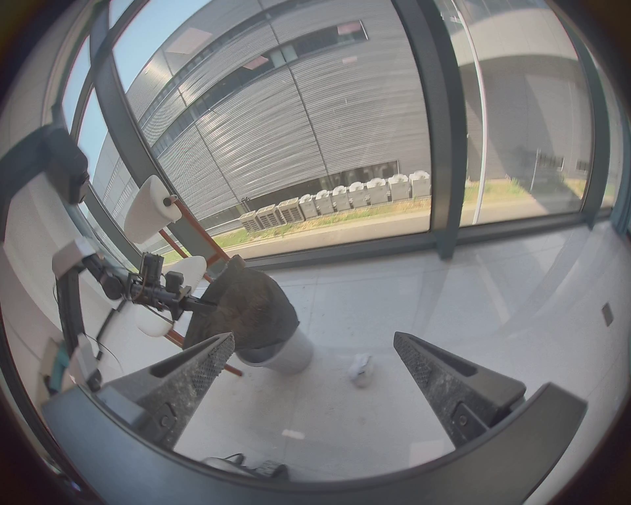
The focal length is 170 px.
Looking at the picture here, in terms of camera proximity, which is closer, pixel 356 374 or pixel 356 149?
pixel 356 374

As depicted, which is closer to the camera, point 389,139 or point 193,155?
point 389,139

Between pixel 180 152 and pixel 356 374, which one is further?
pixel 180 152

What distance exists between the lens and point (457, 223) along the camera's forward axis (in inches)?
22.79

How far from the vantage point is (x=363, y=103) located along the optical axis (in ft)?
1.662

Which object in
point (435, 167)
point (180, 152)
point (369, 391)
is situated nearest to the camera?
point (369, 391)

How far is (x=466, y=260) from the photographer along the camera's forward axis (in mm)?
660

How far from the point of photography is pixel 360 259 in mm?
915

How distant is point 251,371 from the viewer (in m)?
0.642

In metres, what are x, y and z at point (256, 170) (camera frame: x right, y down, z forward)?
(-0.285, -0.405, 0.771)

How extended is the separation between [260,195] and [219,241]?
560mm

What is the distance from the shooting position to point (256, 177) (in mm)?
798

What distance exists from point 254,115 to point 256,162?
21.9 cm

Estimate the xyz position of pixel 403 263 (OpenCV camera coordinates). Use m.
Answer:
(0.444, 0.052, 0.795)

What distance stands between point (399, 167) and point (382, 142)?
131mm

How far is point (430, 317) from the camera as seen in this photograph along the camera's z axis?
56.4 cm

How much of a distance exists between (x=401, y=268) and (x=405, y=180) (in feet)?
1.353

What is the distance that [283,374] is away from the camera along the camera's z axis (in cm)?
60.0

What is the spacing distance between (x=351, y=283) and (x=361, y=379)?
17.31 inches

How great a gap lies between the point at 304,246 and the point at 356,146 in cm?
63.0

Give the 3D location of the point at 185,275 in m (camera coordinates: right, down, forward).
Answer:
(-0.497, 0.086, 0.564)

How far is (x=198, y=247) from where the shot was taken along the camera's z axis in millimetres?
1076

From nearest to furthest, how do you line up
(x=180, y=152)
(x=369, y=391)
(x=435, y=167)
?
1. (x=369, y=391)
2. (x=435, y=167)
3. (x=180, y=152)
